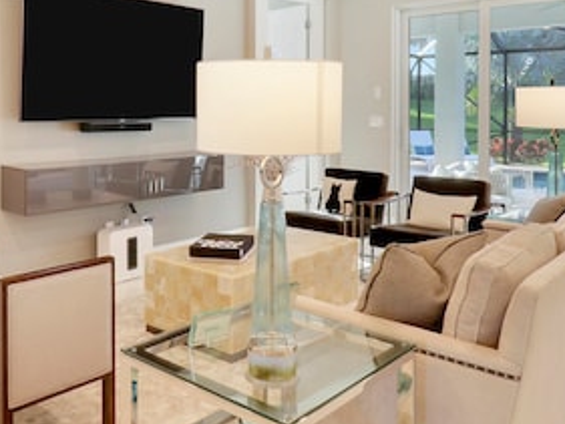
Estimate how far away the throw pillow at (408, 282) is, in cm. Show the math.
Edge pixels: (369, 276), (447, 298)
Physical size ≈ 26.1 cm
Size in pixels = √((447 − 369)² + (298 − 276)²) = 81 px
Focal length ≈ 640 px
Depth = focal length × physical size ÷ size in pixels = 640 × 26.1 ÷ 81 = 206.2 cm
